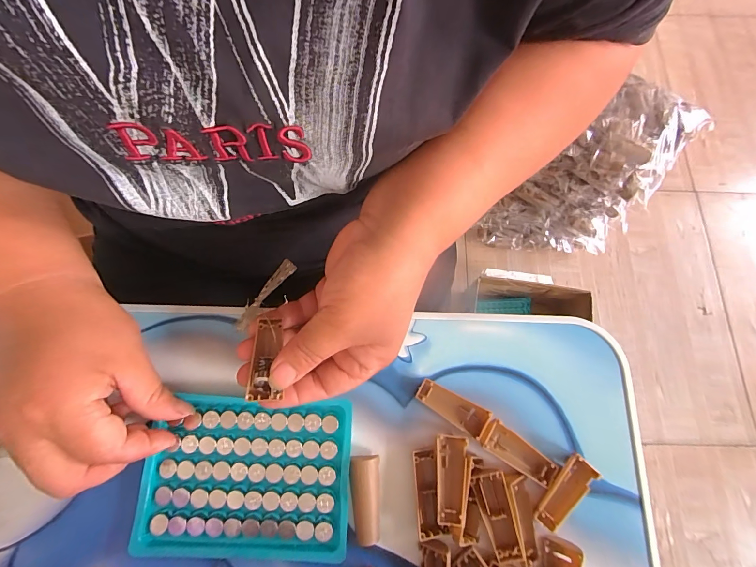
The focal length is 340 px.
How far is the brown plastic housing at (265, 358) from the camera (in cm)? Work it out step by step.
Opposite edges: (264, 316), (263, 401)
Actual size ≈ 5.1 cm
Size in pixels = √((264 - 263)² + (401 - 316)²) = 85 px
Depth = focal length · actual size / size in pixels = 340 · 5.1 / 85 = 20.4 cm
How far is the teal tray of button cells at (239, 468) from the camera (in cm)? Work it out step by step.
Opposite edges: (141, 478), (348, 478)
Actual size ≈ 13.6 cm
Size in pixels = 348 - 141 = 207 px
Depth = focal length · actual size / size in pixels = 340 · 13.6 / 207 = 22.3 cm
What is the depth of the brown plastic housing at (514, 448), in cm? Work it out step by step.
Opposite edges: (484, 426), (552, 480)
Actual size ≈ 5.8 cm
Size in pixels = √((552 - 484)² + (480 - 426)²) = 87 px
Depth = focal length · actual size / size in pixels = 340 · 5.8 / 87 = 22.7 cm
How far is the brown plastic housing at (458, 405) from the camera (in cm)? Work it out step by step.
Opposite edges: (419, 386), (484, 427)
Actual size ≈ 5.3 cm
Size in pixels = √((484 - 419)² + (427 - 386)²) = 77 px
Depth = focal length · actual size / size in pixels = 340 · 5.3 / 77 = 23.4 cm
